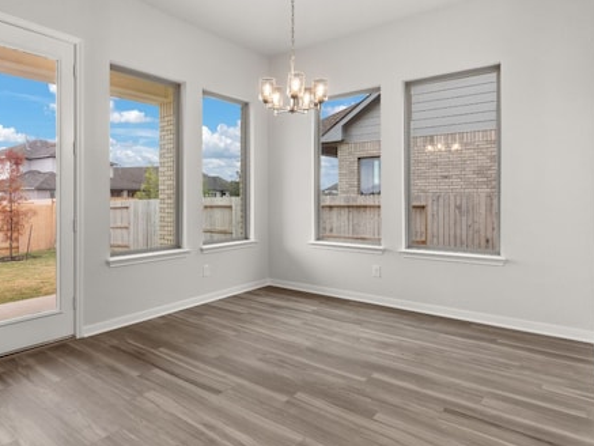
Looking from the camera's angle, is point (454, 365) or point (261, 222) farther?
point (261, 222)

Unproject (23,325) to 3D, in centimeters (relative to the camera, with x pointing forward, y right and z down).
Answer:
(299, -206, 77)

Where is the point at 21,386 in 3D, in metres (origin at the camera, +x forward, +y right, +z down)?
(2.47, -1.71, 1.01)

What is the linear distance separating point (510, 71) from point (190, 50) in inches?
121

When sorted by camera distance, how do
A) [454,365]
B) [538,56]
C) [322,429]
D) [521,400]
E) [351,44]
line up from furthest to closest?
[351,44]
[538,56]
[454,365]
[521,400]
[322,429]

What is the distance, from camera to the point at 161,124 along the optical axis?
13.6ft

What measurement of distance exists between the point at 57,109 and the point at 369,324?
3250 mm

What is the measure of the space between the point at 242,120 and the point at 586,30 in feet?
11.3

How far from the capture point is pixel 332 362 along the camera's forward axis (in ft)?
10.1

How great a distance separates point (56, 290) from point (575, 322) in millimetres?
4220

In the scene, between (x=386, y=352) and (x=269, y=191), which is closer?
(x=386, y=352)

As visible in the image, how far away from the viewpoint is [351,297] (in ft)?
15.9

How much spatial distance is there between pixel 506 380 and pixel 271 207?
10.7 feet

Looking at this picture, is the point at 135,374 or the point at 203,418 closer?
the point at 203,418

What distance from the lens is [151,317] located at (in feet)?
13.0

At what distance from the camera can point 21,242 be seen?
2.95 m

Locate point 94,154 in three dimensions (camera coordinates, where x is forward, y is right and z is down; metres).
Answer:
(3.39, -1.75, -0.59)

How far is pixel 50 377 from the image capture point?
2626 millimetres

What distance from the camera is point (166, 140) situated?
13.7 ft

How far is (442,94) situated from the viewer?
14.3 ft

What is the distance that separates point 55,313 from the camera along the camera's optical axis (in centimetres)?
318

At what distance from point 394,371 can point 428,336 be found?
33.8 inches

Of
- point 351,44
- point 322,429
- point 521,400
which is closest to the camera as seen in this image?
point 322,429
